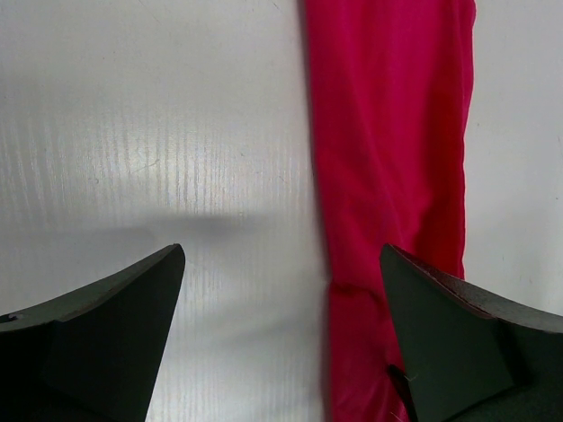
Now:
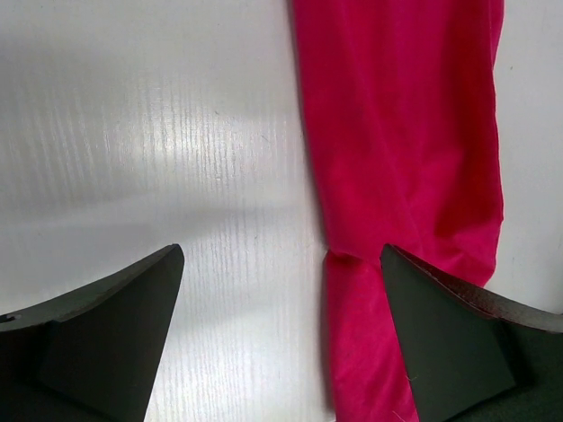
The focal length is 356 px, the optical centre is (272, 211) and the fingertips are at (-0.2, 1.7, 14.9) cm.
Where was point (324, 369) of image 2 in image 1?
[325, 398]
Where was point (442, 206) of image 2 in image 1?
[422, 241]
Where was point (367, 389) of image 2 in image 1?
[364, 415]
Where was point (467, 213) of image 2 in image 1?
[441, 248]
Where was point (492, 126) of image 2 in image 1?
[461, 174]
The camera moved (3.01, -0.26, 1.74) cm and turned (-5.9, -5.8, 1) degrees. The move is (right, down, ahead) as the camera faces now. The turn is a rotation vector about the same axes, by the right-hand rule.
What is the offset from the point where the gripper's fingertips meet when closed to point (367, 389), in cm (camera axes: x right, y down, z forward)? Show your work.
Match in image 1: (364, 415)
Lens distortion: small
With the camera's turn undone = (364, 415) rotated by (5.9, 5.8, -1) degrees = (401, 372)
Shift in x = 401 - 367 = 34 px
Pixels from centre = 401 - 272 = 129 px
Depth = (focal length · move right - pixels from centre · move ahead) / shift = (356 · 3.01 - 129 · 1.74) / 34 = (1071.56 - 224.46) / 34 = 847.1 / 34 = 24.9 cm
Right of the camera ≈ 6.8 cm
Down from the camera ≈ 12.6 cm
From the fingertips = (right, down, depth) - fingertips = (6.8, 12.6, 24.9) - (-0.2, 1.7, 14.9) = (7.0, 10.9, 10.0) cm
Between the fingers? no
